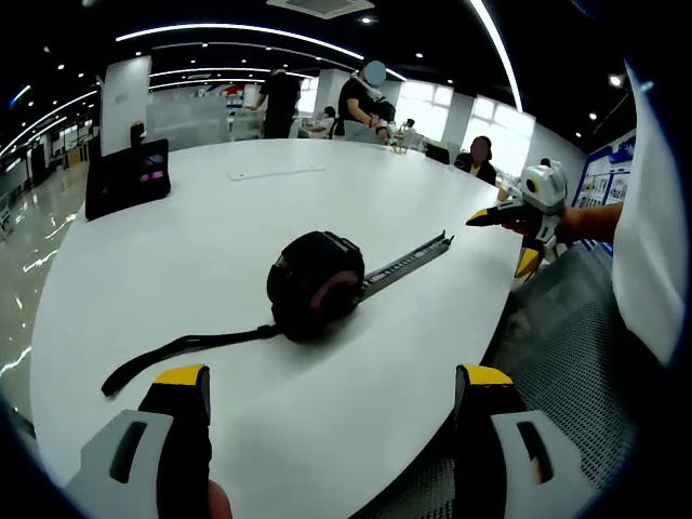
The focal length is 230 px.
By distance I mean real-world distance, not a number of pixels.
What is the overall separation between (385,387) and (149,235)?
0.386m

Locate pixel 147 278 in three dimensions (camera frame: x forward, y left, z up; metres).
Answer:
(0.206, 0.236, -0.020)

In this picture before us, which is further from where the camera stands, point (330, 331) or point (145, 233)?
point (145, 233)

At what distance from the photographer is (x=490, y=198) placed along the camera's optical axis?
0.943m

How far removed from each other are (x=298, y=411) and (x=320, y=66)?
6.893 meters

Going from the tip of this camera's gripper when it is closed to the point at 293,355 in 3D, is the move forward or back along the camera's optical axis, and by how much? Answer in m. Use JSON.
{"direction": "forward", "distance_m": 0.068}

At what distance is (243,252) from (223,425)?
8.35 inches

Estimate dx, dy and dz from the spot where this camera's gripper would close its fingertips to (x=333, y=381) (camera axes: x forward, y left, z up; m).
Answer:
(0.054, 0.009, -0.039)

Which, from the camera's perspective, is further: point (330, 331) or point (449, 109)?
point (449, 109)

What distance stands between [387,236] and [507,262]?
29.3 cm

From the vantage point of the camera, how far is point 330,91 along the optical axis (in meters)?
4.691

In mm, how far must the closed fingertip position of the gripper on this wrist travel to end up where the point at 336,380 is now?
69

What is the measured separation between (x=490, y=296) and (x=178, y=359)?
0.403 metres

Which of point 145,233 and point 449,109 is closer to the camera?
point 145,233

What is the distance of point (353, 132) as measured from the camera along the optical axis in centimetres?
141.1

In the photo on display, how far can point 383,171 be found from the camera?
78.4 centimetres

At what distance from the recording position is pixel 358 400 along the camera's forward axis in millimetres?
159

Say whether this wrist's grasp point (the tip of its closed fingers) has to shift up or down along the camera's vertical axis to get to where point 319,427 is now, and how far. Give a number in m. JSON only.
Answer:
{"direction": "down", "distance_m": 0.063}

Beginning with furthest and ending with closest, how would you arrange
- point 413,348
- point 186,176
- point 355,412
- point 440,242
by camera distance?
point 186,176 → point 440,242 → point 413,348 → point 355,412

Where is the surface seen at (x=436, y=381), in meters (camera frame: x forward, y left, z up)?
(0.180, -0.090, -0.112)

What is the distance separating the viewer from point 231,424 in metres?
0.122

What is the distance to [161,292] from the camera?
7.77 inches

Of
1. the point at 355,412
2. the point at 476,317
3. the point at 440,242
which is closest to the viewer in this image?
the point at 355,412

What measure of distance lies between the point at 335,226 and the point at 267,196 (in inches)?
6.64

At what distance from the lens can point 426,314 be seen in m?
0.250

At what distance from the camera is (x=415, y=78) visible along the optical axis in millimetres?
4307

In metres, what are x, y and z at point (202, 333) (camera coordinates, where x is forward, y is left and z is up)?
(0.177, 0.127, -0.066)
